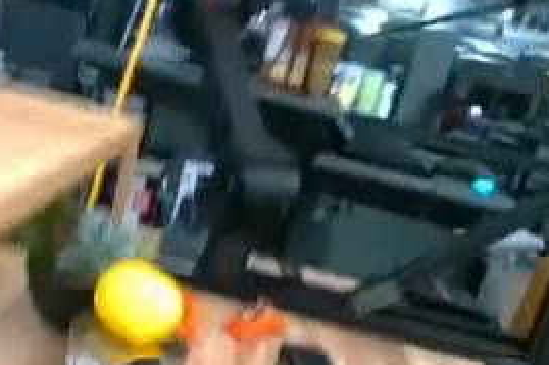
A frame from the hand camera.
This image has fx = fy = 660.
<question>What is the depth value of the yellow lemon @ (139, 294)? Tell me briefly.</question>
<answer>About 45.9 cm.</answer>
<question>Give me the width of the yellow lemon @ (139, 294), please. Tell me briefly.</question>
<answer>Best guess: 6.2 cm.</answer>
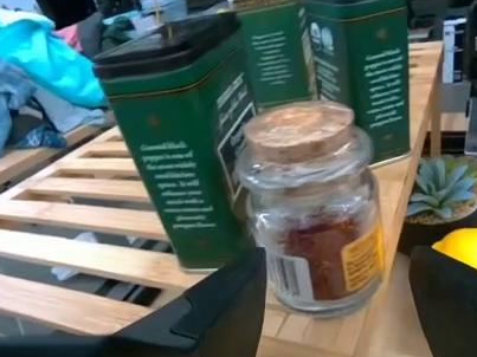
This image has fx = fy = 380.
<question>What is the depth value of the yellow lemon @ (476, 246)? Tell me briefly.</question>
<answer>About 25.2 cm.</answer>
